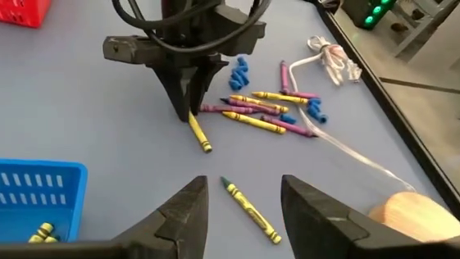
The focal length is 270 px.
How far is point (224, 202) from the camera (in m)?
0.286
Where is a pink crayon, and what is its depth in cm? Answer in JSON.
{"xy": [293, 128], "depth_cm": 38.3}
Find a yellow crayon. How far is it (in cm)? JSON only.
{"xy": [258, 218], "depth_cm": 28.1}
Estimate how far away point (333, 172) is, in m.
0.364
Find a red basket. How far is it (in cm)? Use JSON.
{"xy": [23, 12], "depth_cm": 32.4}
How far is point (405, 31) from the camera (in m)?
3.097
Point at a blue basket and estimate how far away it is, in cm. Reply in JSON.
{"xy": [30, 191], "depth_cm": 21.1}
